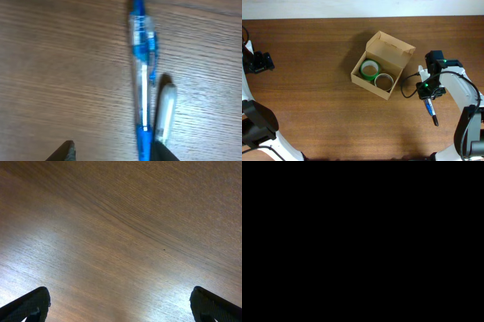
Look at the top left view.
To center on the blue pen at (x=141, y=90), the arm must translate right.
The axial distance from the jaws to the blue pen at (x=141, y=90) is 2.0 in.
